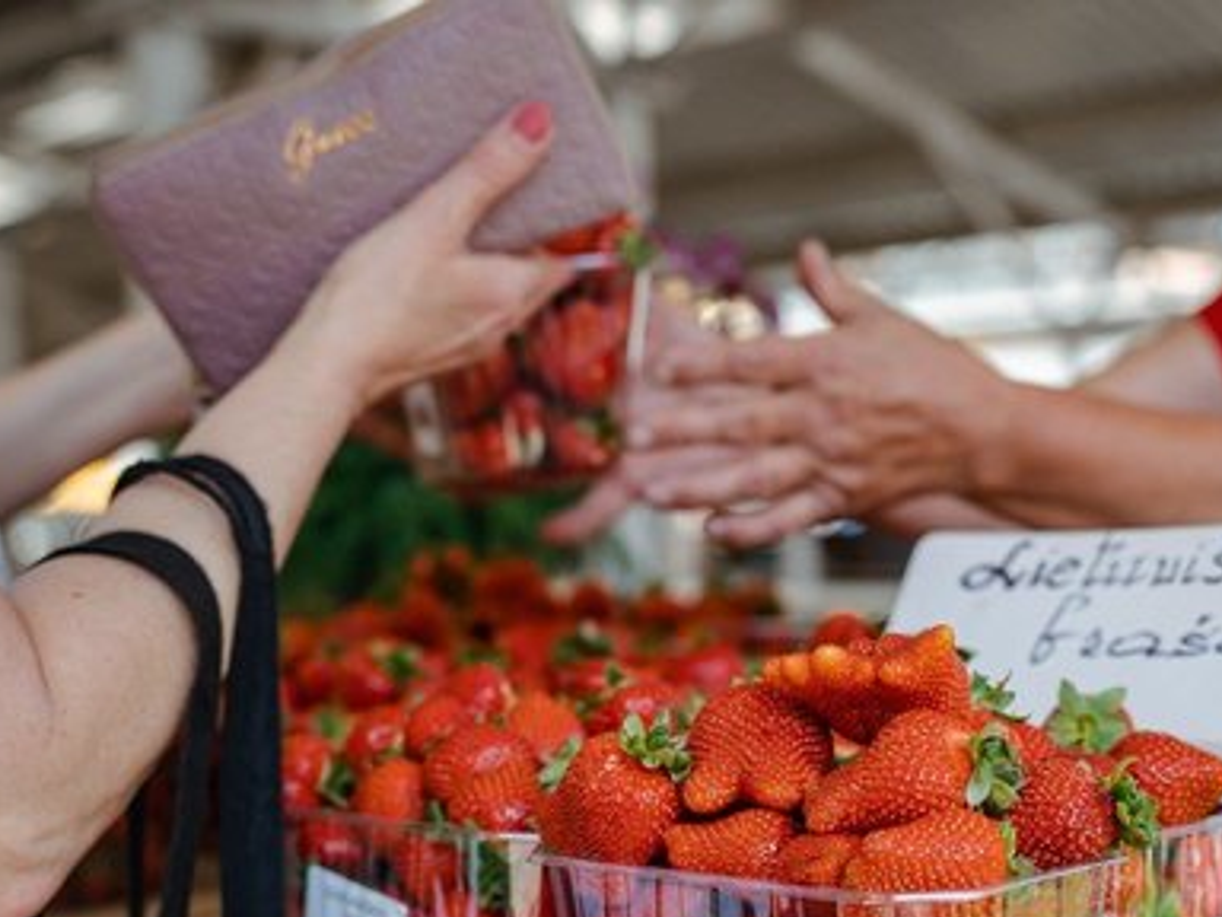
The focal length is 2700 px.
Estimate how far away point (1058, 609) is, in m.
1.009
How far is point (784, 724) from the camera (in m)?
0.799
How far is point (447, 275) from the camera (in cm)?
98.7
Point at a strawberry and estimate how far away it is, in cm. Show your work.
Pixel: (918, 775)
Edge pixels: (806, 803), (1013, 749)
Size in the image = √((1013 − 806)² + (803 − 749)²) = 214 px
Physical size ≈ 6.0 cm
Distance = focal length × physical size / size in the image = 2700 × 6.0 / 214 = 75.7 cm
